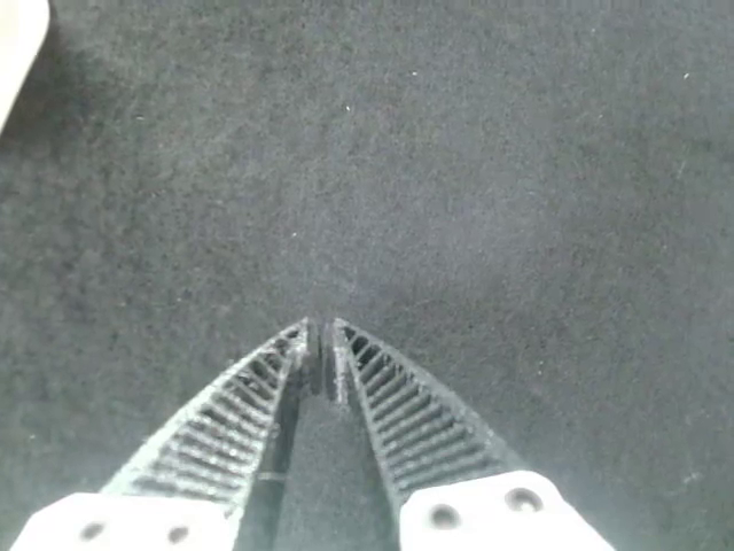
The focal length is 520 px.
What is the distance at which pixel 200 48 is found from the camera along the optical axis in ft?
0.51

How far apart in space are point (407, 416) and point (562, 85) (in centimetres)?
13.2

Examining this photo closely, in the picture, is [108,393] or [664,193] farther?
[664,193]

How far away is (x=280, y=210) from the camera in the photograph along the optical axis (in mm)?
157

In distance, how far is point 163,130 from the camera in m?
0.15

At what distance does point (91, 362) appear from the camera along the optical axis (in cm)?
14.8

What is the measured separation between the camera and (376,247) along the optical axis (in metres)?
0.16

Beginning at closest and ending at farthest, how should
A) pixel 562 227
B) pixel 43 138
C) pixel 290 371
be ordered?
pixel 290 371
pixel 43 138
pixel 562 227

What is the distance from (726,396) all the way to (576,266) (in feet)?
0.24

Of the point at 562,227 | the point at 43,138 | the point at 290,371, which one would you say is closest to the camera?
the point at 290,371

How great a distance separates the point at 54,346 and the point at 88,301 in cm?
1.5

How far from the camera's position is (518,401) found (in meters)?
0.17

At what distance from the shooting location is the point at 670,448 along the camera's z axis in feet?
0.59

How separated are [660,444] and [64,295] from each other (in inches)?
7.74

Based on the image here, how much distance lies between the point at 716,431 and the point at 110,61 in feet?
0.76

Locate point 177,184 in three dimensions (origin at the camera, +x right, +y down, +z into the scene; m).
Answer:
(-0.053, -0.024, 0.152)

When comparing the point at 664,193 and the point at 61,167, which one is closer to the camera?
the point at 61,167

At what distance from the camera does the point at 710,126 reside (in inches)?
7.33

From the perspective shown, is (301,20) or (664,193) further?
(664,193)

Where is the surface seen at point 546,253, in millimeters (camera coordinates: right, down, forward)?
(62, -5, 174)

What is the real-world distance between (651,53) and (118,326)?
19.6cm

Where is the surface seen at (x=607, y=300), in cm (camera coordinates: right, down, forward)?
(8.4, 1.1, 17.8)

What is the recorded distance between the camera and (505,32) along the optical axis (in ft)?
0.56
